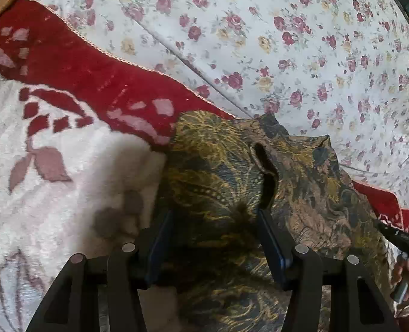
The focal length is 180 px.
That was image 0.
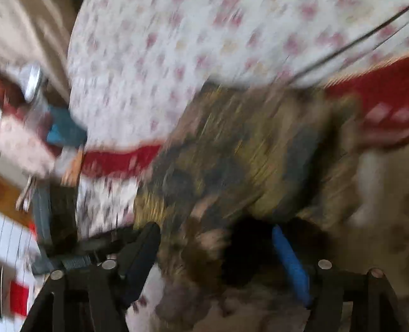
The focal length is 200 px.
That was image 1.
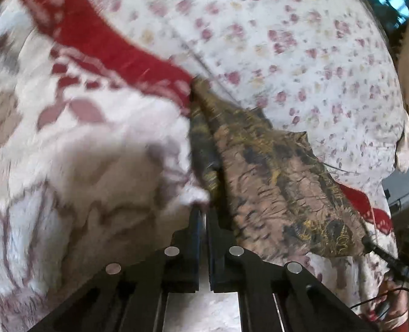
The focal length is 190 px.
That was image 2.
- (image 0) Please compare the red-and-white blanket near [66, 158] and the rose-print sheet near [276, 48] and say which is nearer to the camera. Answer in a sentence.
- That would be the red-and-white blanket.
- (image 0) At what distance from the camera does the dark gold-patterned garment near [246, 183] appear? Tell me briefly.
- Close to 15.3cm.
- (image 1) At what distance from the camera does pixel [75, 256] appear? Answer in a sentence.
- It's about 13.6cm away.
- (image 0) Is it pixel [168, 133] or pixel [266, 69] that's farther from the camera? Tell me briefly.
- Pixel [266, 69], I'd say.
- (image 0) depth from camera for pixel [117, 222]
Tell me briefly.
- Approximately 11.6cm.
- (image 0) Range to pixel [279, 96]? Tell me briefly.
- Somewhere near 27.1cm.
